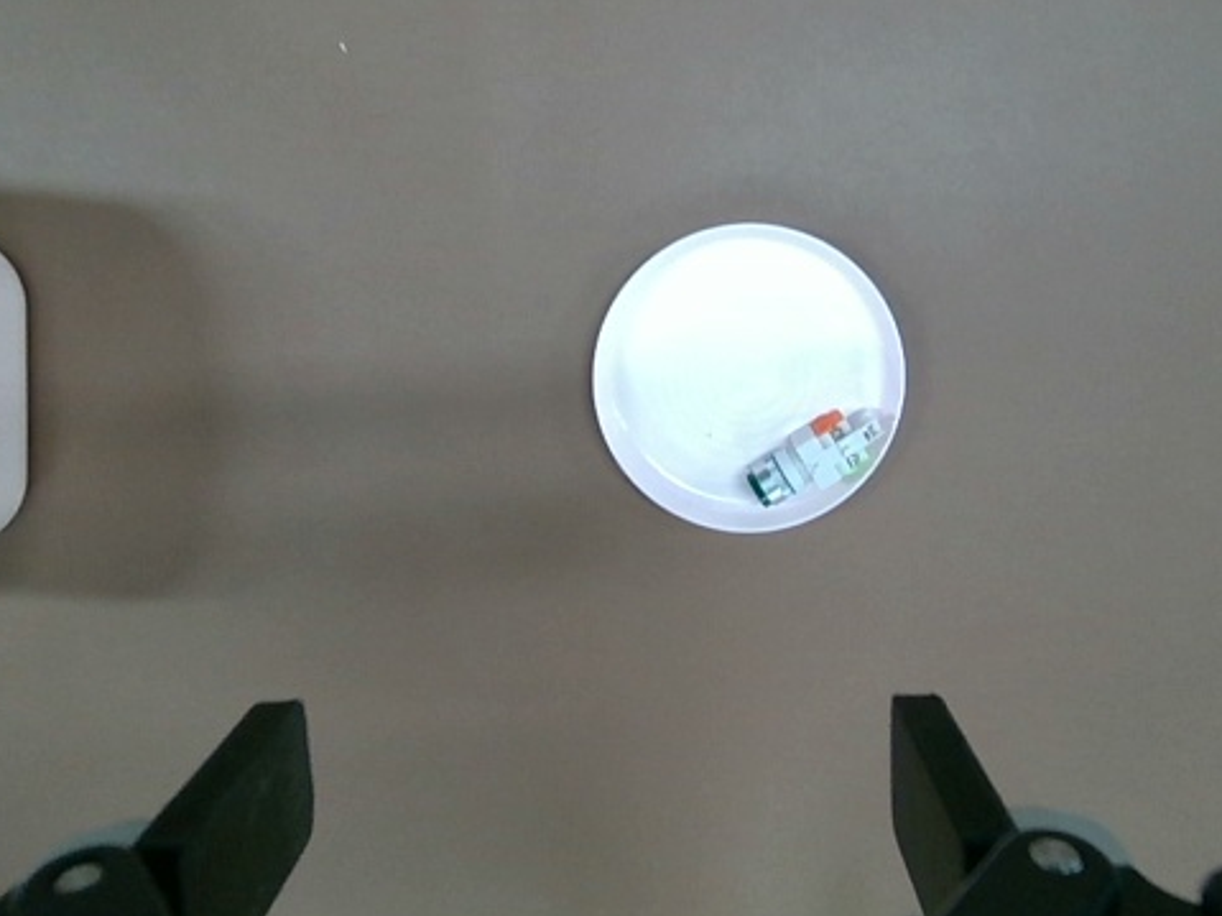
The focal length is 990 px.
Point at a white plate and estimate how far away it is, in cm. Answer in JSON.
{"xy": [748, 332], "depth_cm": 59.5}
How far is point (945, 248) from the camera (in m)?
0.59
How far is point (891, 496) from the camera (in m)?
0.61
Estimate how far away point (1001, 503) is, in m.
0.60
